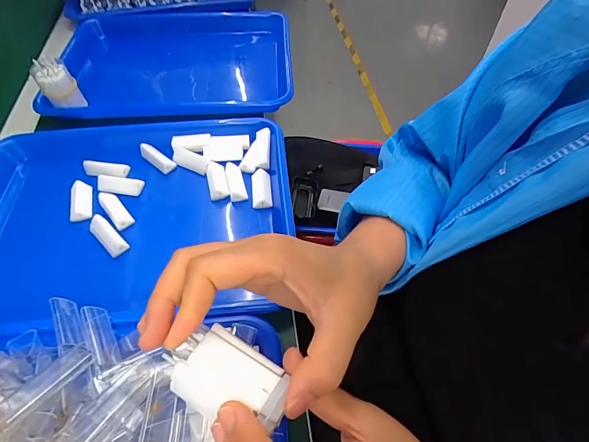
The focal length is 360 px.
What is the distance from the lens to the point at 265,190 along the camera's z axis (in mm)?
397

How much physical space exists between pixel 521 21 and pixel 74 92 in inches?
54.30

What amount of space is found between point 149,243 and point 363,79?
1856 millimetres

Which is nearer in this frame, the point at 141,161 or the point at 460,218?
the point at 460,218

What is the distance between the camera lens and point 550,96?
18.0 cm

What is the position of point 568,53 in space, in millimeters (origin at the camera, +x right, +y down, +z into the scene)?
(130, -79, 170)

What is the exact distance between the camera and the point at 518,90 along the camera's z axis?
0.649ft

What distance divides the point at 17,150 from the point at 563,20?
518mm

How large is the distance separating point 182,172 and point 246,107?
12.6cm

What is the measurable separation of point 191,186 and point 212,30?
350 millimetres

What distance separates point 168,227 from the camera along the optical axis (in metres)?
0.38

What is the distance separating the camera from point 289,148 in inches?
30.57

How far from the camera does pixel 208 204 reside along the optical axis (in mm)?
398

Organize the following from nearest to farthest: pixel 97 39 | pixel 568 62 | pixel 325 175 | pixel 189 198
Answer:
pixel 568 62 < pixel 189 198 < pixel 97 39 < pixel 325 175

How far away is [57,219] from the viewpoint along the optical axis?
0.39 m

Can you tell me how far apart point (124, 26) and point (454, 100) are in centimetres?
57.1

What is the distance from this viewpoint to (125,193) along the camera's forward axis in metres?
0.40

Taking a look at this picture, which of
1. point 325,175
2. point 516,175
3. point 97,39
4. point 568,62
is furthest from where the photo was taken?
point 325,175

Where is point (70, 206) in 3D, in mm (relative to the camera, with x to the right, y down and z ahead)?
(-236, -15, 384)

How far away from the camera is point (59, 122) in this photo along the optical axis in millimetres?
483

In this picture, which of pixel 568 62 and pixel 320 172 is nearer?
pixel 568 62

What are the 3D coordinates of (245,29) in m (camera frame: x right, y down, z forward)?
(-0.084, -0.327, 0.620)

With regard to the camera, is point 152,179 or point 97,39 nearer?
point 152,179
